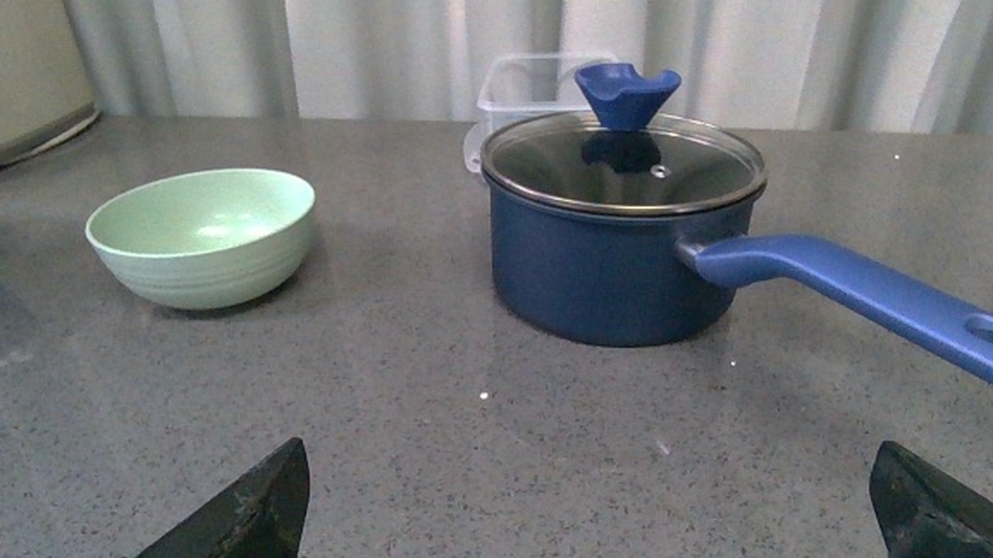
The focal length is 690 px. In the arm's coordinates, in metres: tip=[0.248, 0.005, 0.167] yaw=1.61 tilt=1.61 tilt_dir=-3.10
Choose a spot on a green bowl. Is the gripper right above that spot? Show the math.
Green bowl: pixel (202, 236)
Spot straight below the gripper: below the image
Error right in the image: about -0.233 m
Error up in the image: about 0.360 m
Image right, in the arm's axes = (cos(yaw), sin(yaw)) = (cos(1.61), sin(1.61)) = (-0.039, 0.999)
Image up, in the arm's axes = (-sin(yaw), cos(yaw)) = (-0.999, -0.039)
Move = error right * image right + error up * image up = -0.233 * (-0.039, 0.999) + 0.360 * (-0.999, -0.039) = (-0.351, -0.247) m
New position = tip + move = (0.248, 0.005) + (-0.351, -0.247) = (-0.103, -0.242) m
Length of the move = sqrt((-0.351)^2 + (-0.247)^2) = 0.429 m
Lined up (within 0.02 m)? 0.429 >= 0.02, so no
